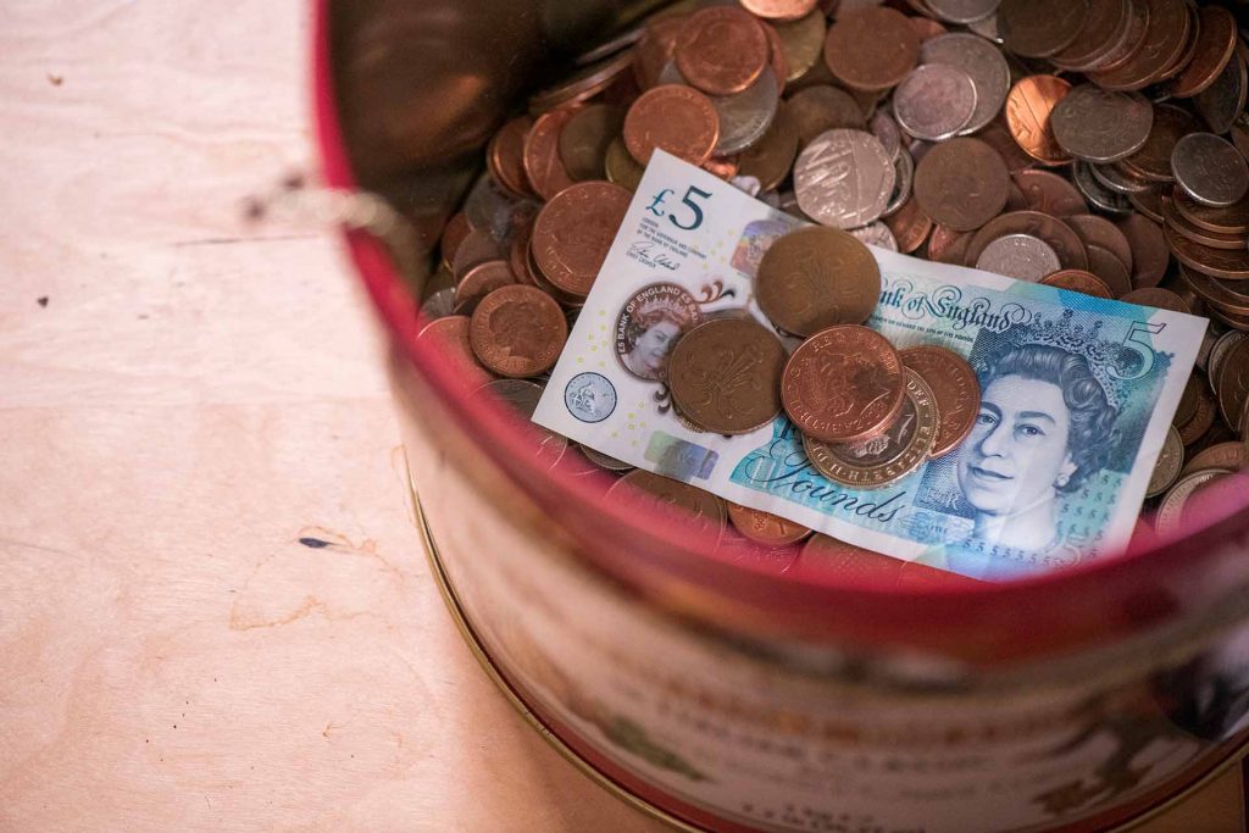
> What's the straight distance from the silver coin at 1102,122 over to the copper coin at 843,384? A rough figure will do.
Roughly 3 inches
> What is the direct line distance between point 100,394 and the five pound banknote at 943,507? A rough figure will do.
Roughly 7 inches
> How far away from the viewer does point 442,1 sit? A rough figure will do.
Roughly 14 inches
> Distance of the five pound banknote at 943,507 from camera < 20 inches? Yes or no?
Yes
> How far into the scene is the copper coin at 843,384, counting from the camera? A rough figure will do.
Roughly 14 inches
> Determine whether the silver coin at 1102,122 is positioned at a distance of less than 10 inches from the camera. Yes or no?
No
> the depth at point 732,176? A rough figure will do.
Roughly 16 inches
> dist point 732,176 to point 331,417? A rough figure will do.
Roughly 4 inches
